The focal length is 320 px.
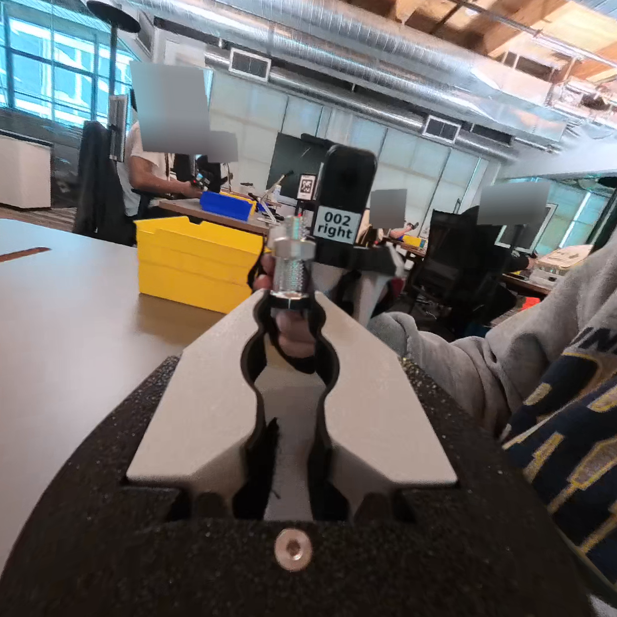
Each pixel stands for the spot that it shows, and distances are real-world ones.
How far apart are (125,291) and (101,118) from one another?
5.42 meters

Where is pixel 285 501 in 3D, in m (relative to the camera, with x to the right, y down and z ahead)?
(-0.016, 0.127, 0.201)

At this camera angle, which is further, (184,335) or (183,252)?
(183,252)

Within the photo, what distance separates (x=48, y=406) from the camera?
216mm

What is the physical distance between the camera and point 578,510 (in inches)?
8.56

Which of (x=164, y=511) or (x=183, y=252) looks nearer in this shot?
(x=164, y=511)

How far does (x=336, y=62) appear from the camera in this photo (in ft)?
15.81

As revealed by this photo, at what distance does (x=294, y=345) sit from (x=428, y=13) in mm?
5902

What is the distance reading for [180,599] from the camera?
0.04m

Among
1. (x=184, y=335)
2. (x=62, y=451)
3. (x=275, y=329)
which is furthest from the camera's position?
(x=184, y=335)

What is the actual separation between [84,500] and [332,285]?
0.689ft

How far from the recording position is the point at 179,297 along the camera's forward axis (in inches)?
18.40

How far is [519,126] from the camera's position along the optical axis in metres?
5.32

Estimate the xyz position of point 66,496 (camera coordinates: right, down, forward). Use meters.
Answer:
(-0.045, 0.035, 0.055)

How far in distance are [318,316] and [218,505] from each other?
0.07m

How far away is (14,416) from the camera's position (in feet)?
0.66

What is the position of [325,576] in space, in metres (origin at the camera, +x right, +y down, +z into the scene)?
(0.002, 0.039, 0.045)

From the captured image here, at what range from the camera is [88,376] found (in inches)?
10.26

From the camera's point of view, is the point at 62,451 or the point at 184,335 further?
the point at 184,335

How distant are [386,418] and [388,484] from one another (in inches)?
0.65

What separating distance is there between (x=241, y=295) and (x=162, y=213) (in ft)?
5.91

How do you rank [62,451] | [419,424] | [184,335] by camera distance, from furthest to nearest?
[184,335], [62,451], [419,424]

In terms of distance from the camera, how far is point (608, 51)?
4.16 m
